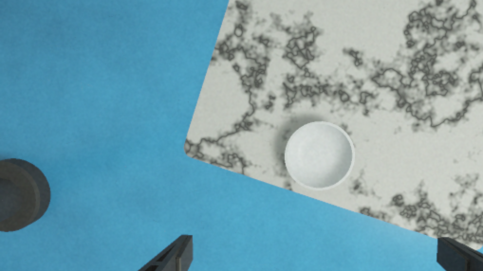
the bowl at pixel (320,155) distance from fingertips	10 in
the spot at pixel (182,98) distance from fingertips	11 in
